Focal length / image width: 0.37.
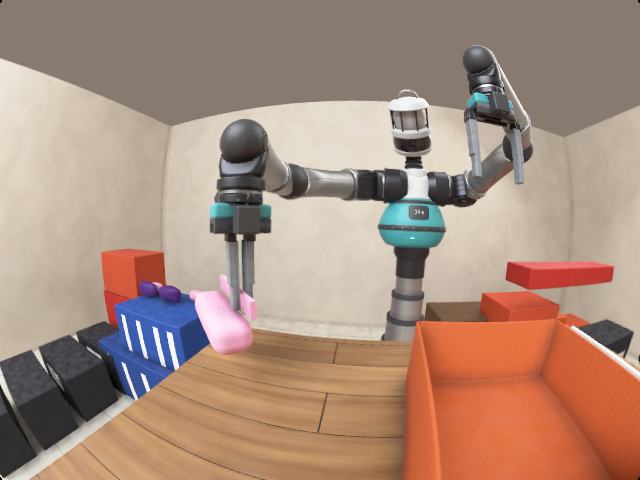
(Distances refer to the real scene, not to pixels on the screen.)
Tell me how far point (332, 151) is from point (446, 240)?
1.471m

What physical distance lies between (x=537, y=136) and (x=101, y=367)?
452.2 cm

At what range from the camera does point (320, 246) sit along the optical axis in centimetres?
240.8

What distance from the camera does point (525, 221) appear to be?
6.622ft

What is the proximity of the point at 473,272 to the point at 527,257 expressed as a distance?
2.603 feet

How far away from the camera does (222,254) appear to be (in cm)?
259.4

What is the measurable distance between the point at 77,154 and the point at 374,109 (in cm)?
305.9

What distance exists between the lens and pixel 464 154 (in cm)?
210.0

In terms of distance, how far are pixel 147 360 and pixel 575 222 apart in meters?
4.288

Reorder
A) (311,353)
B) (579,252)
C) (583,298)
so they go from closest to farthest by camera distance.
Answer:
(311,353)
(583,298)
(579,252)

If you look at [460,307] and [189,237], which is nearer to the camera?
[460,307]

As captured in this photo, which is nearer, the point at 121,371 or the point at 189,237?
the point at 121,371

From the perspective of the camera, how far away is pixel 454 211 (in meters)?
2.167

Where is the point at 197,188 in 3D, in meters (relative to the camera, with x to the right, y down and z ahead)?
(-1.481, -0.623, 2.597)

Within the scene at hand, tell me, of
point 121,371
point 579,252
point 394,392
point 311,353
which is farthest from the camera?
point 579,252

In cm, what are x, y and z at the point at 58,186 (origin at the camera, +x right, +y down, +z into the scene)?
(-233.9, -47.8, 117.8)

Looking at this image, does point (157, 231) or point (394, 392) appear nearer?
point (394, 392)

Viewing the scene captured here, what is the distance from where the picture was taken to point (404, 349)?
463 millimetres

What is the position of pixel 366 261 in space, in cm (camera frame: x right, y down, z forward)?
(46.2, 21.3, 234.6)

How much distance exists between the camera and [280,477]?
0.164 meters

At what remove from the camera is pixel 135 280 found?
121.3cm

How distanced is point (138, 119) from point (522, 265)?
3.689 metres

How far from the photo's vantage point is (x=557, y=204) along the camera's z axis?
1906 millimetres
